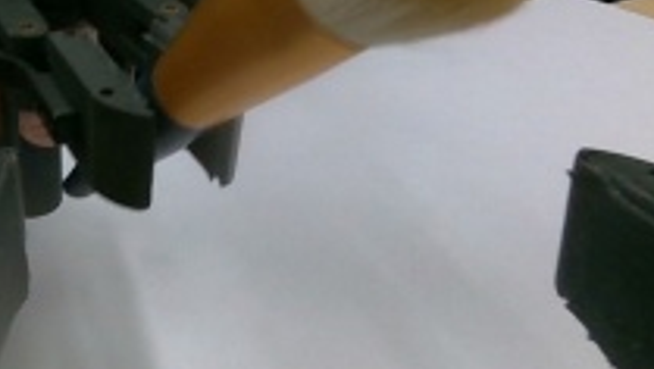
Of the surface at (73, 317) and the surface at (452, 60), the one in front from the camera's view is the surface at (73, 317).
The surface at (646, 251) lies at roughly 0.084 metres from the camera.
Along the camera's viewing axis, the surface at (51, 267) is 0.327 metres out.
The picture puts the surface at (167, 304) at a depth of 0.297 metres.
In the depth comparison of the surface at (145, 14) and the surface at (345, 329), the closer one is the surface at (145, 14).
